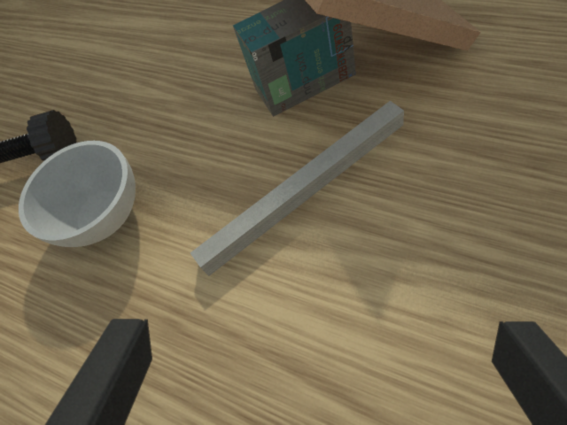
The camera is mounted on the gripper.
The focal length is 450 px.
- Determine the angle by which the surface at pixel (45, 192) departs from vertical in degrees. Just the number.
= 17
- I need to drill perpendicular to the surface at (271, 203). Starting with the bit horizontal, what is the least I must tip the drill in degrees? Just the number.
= 90
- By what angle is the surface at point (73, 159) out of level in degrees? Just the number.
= 79
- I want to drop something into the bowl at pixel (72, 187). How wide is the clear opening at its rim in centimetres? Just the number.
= 9
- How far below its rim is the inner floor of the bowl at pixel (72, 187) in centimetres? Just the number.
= 4
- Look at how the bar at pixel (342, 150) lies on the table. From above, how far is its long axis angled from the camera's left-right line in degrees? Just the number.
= 37
